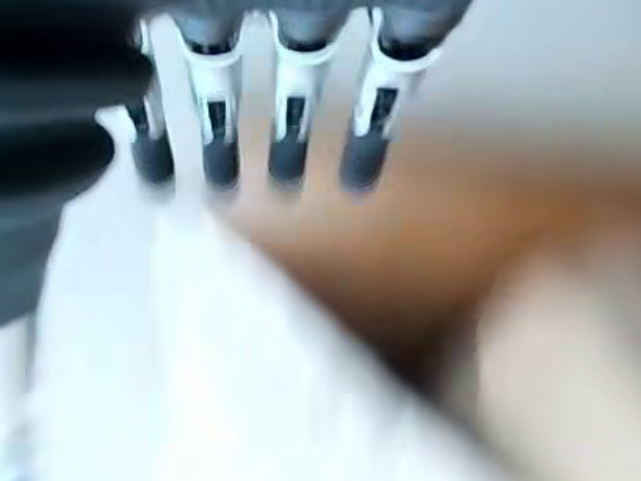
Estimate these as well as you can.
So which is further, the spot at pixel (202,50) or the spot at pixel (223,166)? Farther: the spot at pixel (223,166)
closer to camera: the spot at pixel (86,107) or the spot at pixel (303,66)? The spot at pixel (86,107), I think.
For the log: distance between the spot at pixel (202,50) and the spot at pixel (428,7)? 0.052 meters
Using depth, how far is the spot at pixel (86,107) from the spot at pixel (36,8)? 0.013 meters or so.
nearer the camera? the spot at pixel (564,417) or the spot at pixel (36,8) the spot at pixel (36,8)
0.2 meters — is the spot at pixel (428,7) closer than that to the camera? Yes
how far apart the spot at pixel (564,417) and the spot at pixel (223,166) The distance is about 0.259 meters.
